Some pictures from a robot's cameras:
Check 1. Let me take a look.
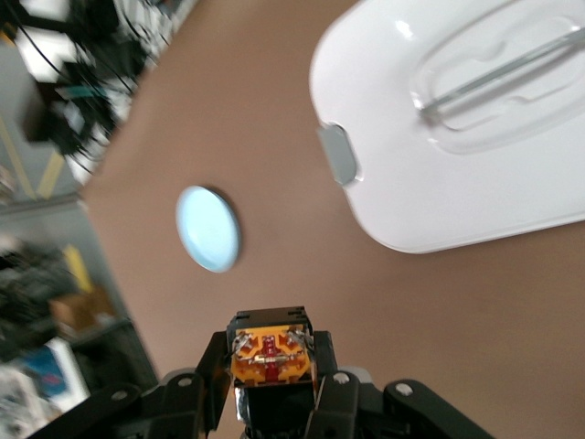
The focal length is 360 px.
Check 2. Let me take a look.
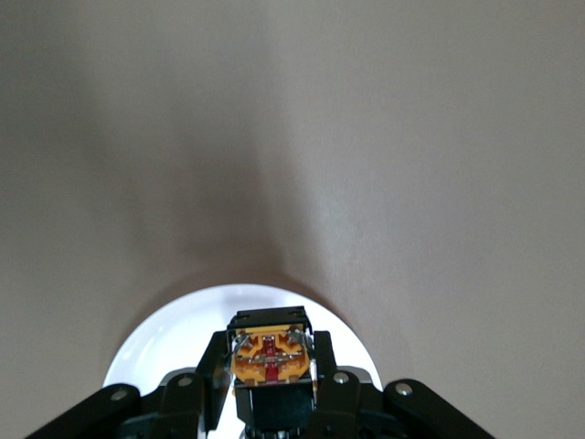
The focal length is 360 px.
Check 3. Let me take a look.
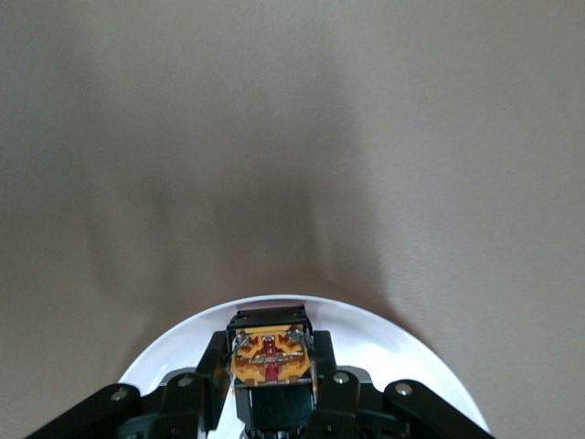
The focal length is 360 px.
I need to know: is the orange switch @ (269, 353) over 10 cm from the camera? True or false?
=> true
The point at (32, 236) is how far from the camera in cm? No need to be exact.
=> I'd say 18 cm.
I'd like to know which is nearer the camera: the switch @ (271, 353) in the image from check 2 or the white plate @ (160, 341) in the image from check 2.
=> The switch sits closer.
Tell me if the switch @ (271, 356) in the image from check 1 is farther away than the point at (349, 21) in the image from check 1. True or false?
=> false
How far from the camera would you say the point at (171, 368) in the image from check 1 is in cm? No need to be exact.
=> Maybe 107 cm.
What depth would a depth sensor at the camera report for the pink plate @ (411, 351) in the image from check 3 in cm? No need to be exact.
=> Roughly 16 cm from the viewpoint.
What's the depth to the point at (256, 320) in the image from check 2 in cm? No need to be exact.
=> Depth: 15 cm.
